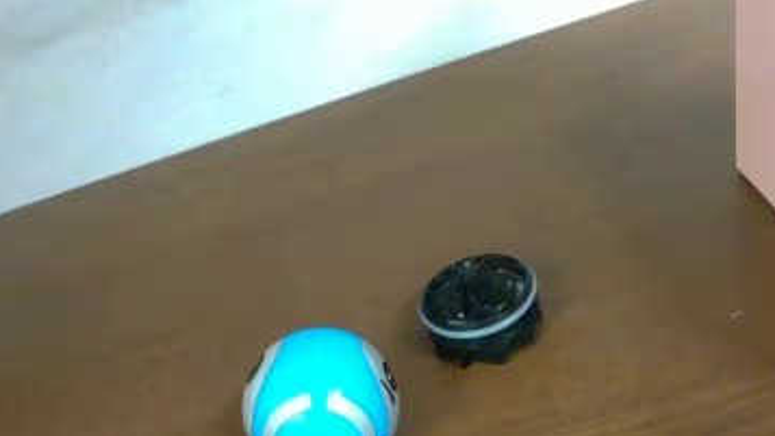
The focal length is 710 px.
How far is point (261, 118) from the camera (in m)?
0.59
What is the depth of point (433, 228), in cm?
39.8
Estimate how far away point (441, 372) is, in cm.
31.2
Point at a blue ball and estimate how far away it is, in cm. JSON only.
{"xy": [320, 406], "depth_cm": 25.0}
